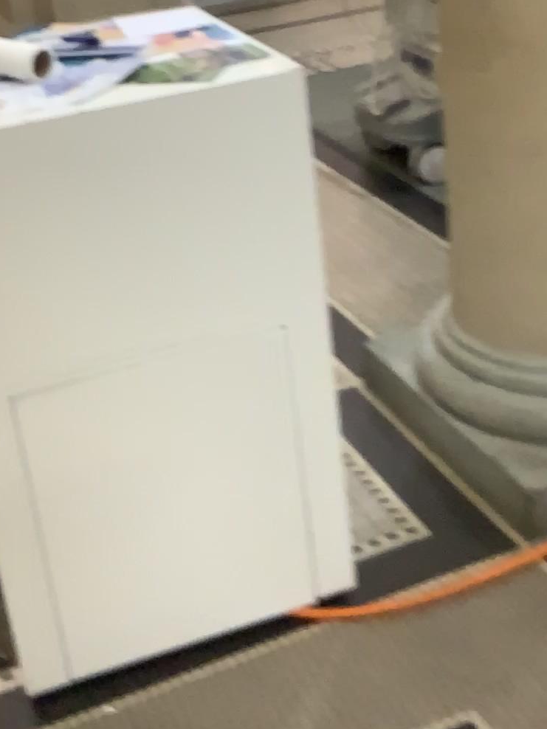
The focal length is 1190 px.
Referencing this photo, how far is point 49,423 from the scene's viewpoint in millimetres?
1863

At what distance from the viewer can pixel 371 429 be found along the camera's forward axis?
2.68 m

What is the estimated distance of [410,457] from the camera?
2591 mm

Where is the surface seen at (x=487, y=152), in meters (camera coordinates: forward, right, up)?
(2.25, 0.41, 0.40)

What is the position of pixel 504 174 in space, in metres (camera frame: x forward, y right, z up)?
(2.25, 0.44, 0.36)

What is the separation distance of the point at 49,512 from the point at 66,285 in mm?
386

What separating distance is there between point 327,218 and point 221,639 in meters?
1.92

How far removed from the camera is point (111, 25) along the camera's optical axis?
208 cm

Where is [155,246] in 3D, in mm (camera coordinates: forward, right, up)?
(1797, -179, 178)

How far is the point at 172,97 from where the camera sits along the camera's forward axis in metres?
1.70

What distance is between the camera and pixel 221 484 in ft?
6.61

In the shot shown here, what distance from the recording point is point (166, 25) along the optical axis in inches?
80.4

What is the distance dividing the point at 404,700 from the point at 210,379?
61 centimetres

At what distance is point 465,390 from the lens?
2488 millimetres

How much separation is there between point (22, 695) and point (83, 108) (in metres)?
1.02

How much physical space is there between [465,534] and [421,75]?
6.89 feet

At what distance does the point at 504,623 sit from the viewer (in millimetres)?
2129
